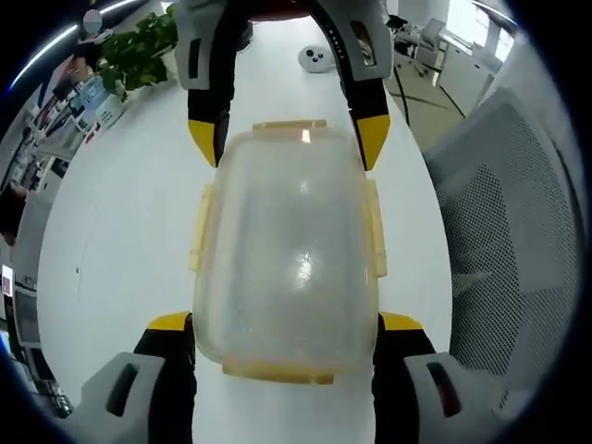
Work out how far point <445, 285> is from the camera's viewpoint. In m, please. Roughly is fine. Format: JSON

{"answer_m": 0.15}

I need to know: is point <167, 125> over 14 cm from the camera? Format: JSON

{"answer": true}

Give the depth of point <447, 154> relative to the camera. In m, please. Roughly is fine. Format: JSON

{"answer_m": 0.18}

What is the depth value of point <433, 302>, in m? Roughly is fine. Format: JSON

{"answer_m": 0.15}

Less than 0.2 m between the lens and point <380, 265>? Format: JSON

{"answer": true}

